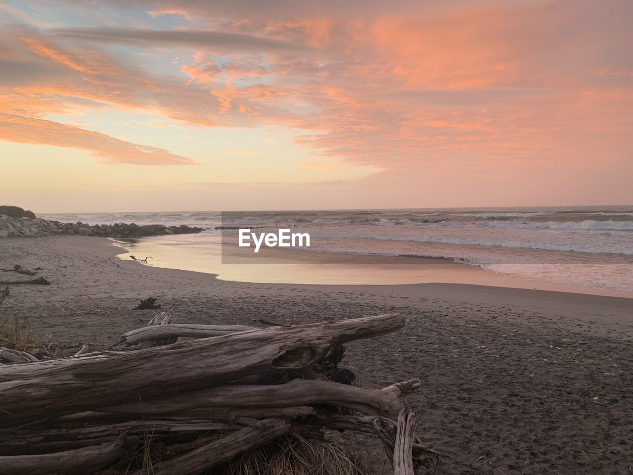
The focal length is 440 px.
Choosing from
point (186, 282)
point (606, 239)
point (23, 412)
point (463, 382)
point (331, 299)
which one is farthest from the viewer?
point (606, 239)

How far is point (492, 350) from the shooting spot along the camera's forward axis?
732 cm

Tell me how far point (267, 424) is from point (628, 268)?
59.2ft

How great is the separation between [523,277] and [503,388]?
10.8 metres

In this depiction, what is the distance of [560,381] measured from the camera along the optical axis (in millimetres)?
5926

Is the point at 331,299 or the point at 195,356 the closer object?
the point at 195,356

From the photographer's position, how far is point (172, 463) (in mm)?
3178

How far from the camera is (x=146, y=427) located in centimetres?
325

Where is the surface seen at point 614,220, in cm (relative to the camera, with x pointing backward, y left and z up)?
(-4278, -2902, 161)

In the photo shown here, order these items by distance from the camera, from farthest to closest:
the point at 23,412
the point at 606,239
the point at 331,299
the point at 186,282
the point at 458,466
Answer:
the point at 606,239
the point at 186,282
the point at 331,299
the point at 458,466
the point at 23,412

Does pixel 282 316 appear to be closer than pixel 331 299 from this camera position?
Yes

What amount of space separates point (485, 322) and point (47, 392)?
8.36 meters

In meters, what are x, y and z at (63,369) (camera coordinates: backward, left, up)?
(-3.08, 1.78, -0.93)

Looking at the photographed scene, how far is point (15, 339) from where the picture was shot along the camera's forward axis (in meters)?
5.71

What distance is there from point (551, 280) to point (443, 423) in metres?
11.8

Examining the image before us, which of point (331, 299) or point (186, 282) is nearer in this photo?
point (331, 299)

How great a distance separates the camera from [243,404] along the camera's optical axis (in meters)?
3.38

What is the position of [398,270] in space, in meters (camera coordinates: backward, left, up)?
(-17.92, -3.34, -1.34)

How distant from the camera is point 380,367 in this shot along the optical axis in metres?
6.42

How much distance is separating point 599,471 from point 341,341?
104 inches

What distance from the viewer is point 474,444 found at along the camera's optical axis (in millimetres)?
4410

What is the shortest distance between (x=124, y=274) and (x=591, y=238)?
1077 inches

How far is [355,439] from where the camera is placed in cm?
450
